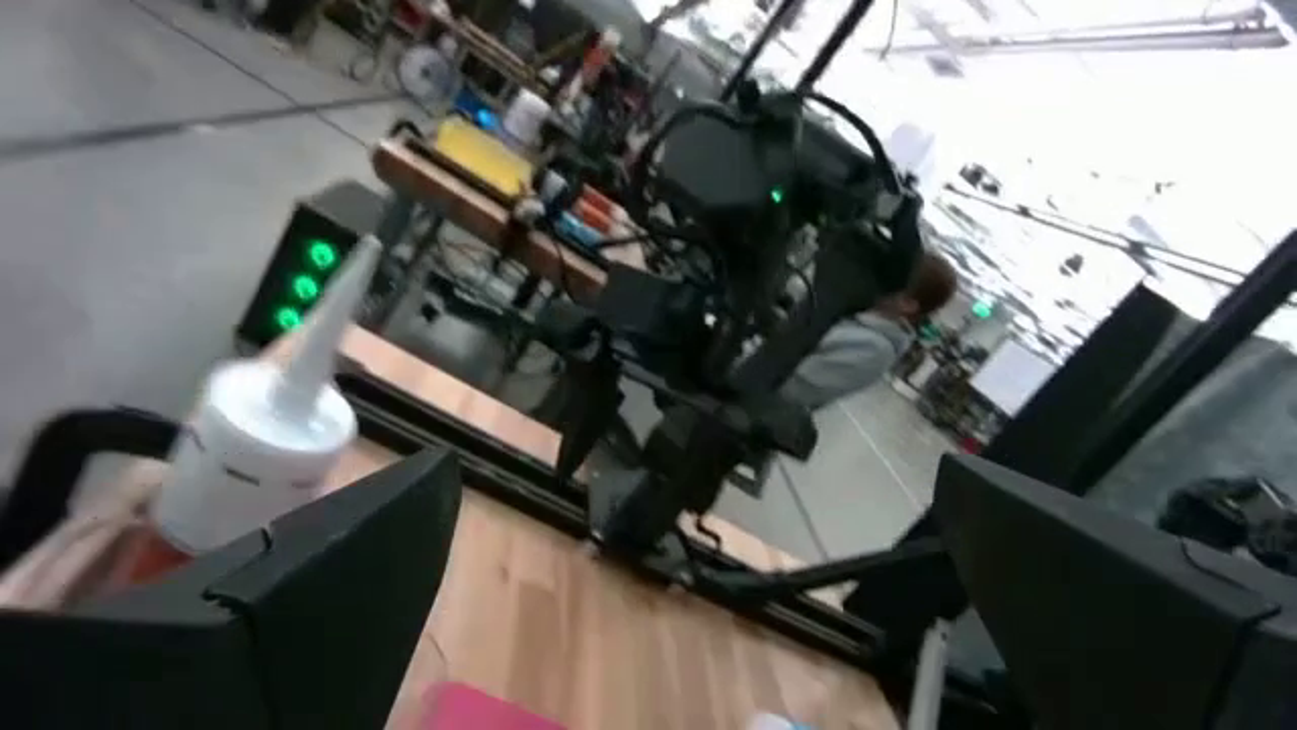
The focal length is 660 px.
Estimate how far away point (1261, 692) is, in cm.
5.7
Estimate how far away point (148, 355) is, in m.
1.656
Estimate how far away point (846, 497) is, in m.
4.033
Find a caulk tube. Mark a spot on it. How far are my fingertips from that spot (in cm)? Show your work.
Where the fingertips would meet: pixel (714, 485), depth ≈ 11.0 cm
Caulk tube: pixel (268, 436), depth ≈ 21.3 cm
Forward = object depth − fingertip depth = 21.3 − 11.0 = 10.3 cm
Right of the fingertips ≈ -13.6 cm
Down from the fingertips ≈ 0.3 cm
Distance = √(forward² + right² + down²) = √(10.3² + (-13.6)² + 0.3²) = 17.1 cm
